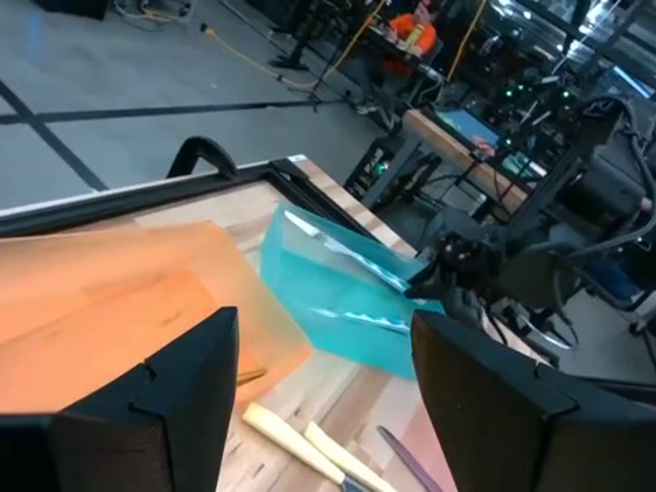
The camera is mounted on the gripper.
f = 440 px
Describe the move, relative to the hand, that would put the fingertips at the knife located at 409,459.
Right by 121 millimeters, down by 312 millimeters, forward by 266 millimeters
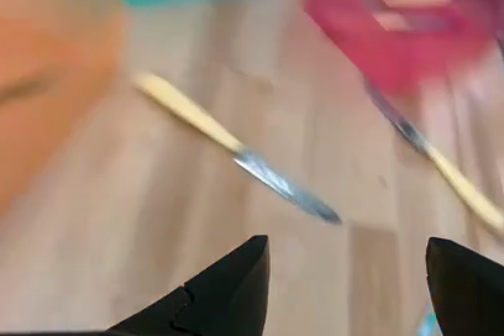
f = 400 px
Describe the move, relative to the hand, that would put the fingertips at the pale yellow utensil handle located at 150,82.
Left by 156 millimeters, up by 20 millimeters, forward by 269 millimeters
